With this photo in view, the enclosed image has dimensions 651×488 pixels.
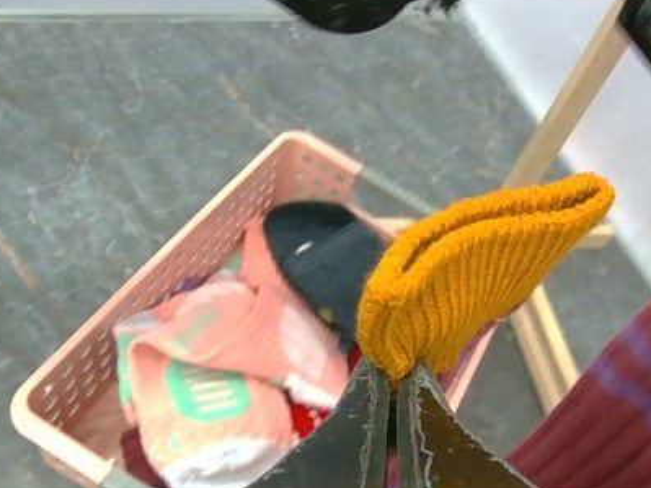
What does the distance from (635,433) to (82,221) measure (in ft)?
1.467

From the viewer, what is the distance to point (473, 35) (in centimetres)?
86.6

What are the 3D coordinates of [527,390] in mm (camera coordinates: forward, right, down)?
(553, 165, 119)

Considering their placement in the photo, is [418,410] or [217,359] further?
[217,359]

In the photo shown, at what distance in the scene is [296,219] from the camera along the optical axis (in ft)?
1.811

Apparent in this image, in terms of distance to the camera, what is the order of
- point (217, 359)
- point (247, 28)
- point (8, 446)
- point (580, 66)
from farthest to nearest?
point (247, 28) > point (580, 66) > point (8, 446) > point (217, 359)

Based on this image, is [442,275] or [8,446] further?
[8,446]

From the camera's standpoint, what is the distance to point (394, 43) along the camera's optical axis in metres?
0.810

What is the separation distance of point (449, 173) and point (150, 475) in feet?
1.382

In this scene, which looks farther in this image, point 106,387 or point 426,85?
point 426,85

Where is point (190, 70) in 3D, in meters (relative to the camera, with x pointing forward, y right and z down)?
(0.693, -0.124, -0.161)

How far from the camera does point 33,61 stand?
65.0 centimetres

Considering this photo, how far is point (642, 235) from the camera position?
69.8 centimetres

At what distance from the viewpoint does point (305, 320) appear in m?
0.473

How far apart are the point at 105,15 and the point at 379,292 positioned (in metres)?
0.673

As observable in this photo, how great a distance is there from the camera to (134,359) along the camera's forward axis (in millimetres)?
395

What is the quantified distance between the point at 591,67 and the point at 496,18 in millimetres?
411

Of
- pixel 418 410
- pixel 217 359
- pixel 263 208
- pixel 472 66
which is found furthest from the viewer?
pixel 472 66

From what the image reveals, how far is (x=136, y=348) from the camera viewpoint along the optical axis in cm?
39.6

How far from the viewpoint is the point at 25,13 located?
27.11 inches

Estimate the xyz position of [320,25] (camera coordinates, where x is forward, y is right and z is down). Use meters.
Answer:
(0.288, -0.001, -0.086)

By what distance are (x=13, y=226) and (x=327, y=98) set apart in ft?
1.046

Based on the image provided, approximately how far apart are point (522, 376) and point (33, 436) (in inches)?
14.44
